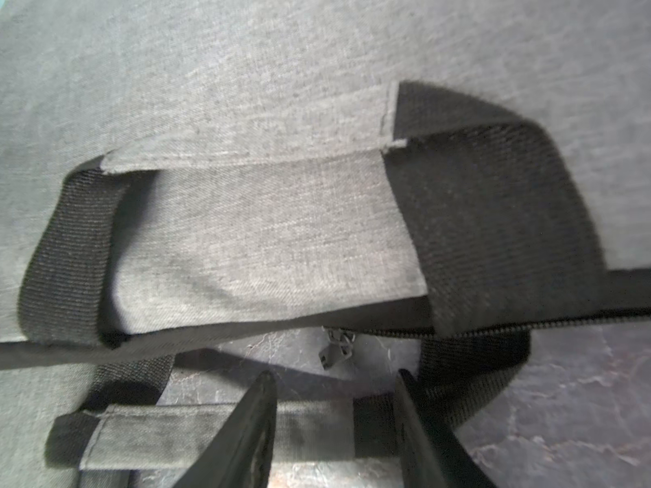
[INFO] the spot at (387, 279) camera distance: 71 mm
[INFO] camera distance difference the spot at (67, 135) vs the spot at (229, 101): 32 mm
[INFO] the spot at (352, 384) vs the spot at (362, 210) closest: The spot at (362, 210)
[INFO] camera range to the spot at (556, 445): 84 mm
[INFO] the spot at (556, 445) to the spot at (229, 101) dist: 153 mm
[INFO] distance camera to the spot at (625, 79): 65 mm
